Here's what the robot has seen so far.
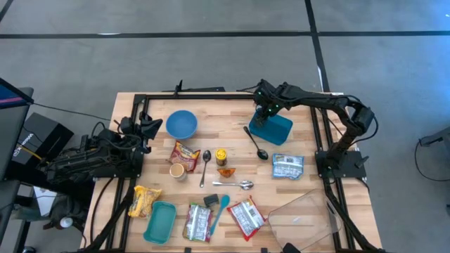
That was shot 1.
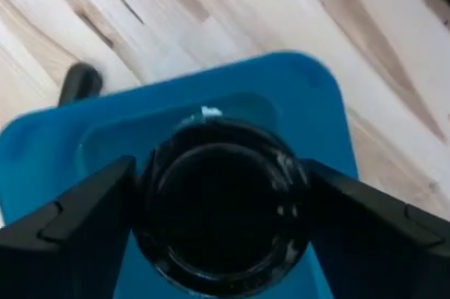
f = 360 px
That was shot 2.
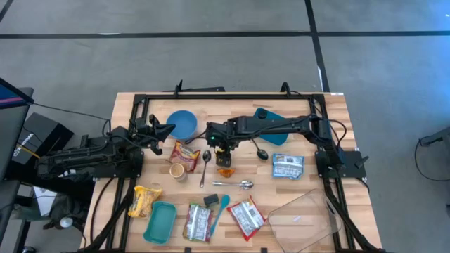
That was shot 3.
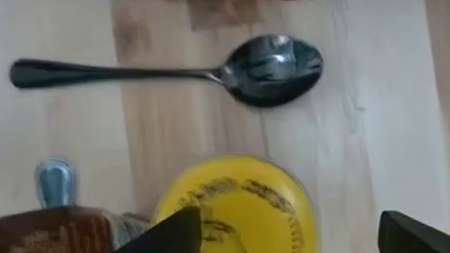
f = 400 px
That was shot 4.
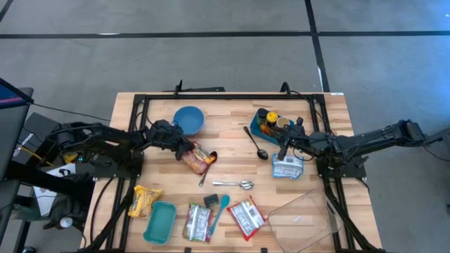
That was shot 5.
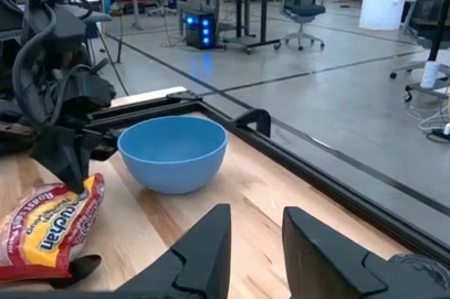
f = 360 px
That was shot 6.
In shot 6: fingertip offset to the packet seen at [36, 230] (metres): 0.201 to the left / 0.139 down / 0.219 forward
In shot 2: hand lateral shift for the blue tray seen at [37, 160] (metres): 0.072 to the left
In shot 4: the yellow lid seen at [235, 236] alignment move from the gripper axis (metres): 0.016 to the left / 0.005 down
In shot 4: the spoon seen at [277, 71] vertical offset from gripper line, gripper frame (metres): 0.026 up
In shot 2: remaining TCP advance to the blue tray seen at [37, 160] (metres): 0.036
